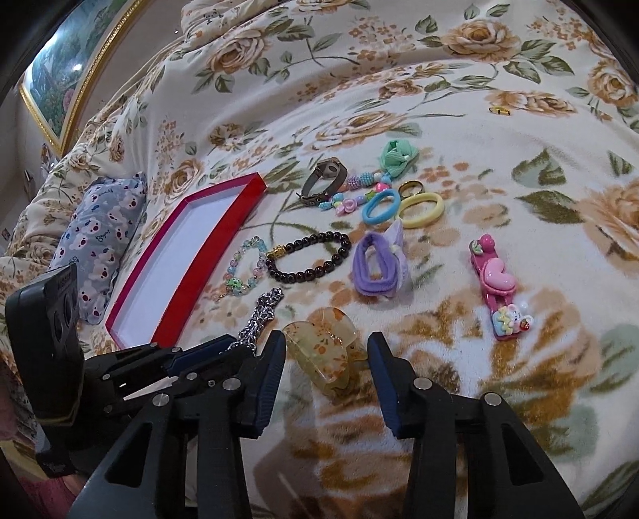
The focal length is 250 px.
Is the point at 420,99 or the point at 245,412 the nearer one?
the point at 245,412

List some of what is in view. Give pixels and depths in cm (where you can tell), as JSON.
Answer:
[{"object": "small patterned pillow", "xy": [100, 227]}, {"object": "pink heart hair clip", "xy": [497, 283], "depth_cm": 10.1}]

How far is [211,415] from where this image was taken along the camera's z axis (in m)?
0.061

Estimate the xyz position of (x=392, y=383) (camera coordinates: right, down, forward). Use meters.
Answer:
(0.024, 0.038, 0.078)

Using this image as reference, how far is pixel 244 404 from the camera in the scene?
0.231 feet

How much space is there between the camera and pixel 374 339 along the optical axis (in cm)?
10.8

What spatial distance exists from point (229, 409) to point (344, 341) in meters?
0.064

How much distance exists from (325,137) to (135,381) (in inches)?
14.76

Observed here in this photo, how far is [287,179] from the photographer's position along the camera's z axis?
31.9cm

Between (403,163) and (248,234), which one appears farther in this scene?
(248,234)

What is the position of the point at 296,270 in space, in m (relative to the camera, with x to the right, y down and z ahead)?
(-0.022, -0.003, 0.195)

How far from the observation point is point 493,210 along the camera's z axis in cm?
13.7

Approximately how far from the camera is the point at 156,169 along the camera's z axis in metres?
0.614

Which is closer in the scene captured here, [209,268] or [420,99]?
[209,268]

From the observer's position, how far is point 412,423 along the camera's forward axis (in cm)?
6.1

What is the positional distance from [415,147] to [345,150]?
95 millimetres

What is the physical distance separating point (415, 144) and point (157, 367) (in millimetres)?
307

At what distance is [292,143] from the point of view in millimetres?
384
